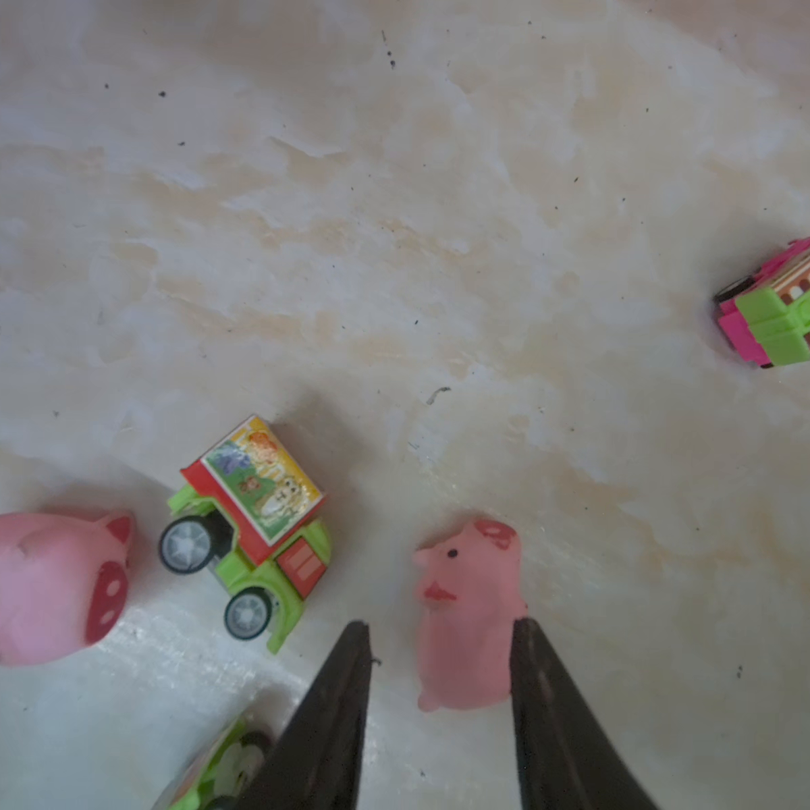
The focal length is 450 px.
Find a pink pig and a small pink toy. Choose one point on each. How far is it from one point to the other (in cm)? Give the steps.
Pink pig: pixel (466, 588), depth ≈ 12.0 cm
Small pink toy: pixel (35, 595), depth ≈ 10.7 cm
Offset across the image ≈ 10.3 cm
Depth offset = 12.0 - 10.7 = 1.3 cm
Straight-line distance = √(offset across the image² + depth offset²) = √(10.3² + 1.3²) = 10.4 cm
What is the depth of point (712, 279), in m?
0.172
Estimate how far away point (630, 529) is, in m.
0.156
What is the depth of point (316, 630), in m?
0.141
